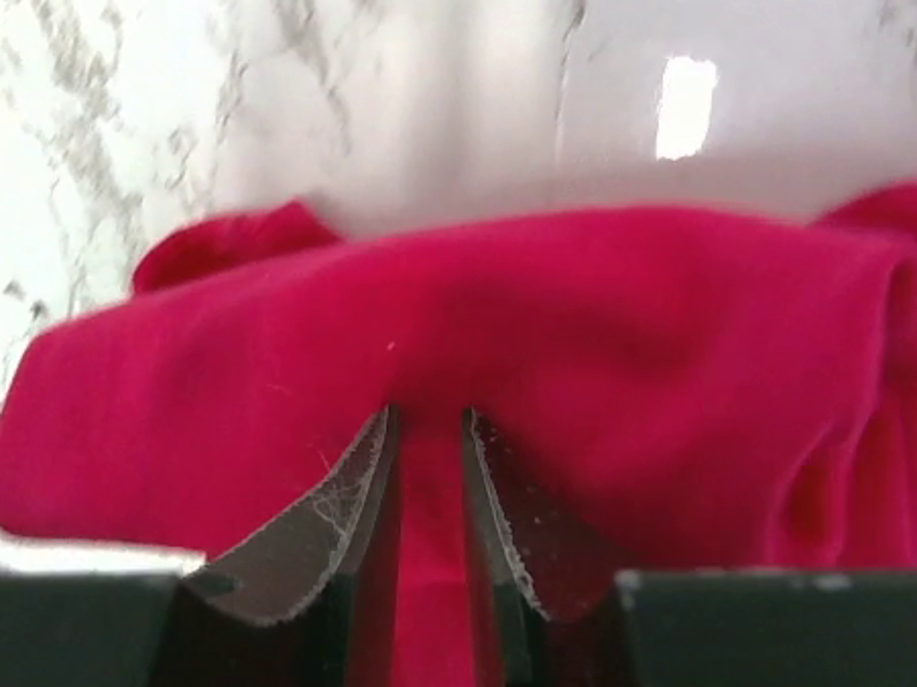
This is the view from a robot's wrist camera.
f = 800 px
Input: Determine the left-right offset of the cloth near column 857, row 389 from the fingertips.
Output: right by 6.6 cm
